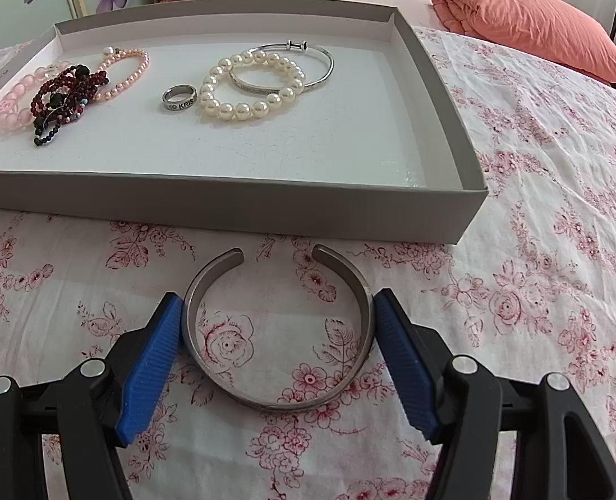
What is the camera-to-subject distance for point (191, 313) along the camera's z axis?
119 mm

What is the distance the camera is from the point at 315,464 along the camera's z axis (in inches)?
3.89

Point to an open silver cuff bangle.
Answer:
(280, 328)

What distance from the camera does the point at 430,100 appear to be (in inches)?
6.77

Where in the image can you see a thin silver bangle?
(307, 64)

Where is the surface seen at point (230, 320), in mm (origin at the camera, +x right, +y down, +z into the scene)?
(-28, 26, 124)

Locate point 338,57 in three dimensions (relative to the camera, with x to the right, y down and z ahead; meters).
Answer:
(0.025, -0.141, 0.228)

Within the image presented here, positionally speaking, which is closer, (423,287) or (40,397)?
(40,397)

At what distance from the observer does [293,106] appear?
191mm

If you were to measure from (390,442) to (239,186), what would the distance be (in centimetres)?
10.2

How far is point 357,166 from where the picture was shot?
16.7 cm

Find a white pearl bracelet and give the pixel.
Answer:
(252,87)

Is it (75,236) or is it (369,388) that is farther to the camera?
(75,236)

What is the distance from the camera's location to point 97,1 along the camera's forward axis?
3.598 feet

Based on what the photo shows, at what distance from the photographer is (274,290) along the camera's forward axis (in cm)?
13.2

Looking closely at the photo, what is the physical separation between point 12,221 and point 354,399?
18.9cm

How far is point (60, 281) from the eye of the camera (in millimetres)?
124

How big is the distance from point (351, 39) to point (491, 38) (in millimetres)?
884

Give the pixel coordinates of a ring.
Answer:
[178, 97]

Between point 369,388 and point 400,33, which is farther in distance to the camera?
point 400,33

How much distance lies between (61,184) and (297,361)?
0.118 m

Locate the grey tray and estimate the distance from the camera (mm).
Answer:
[201, 205], 125 mm
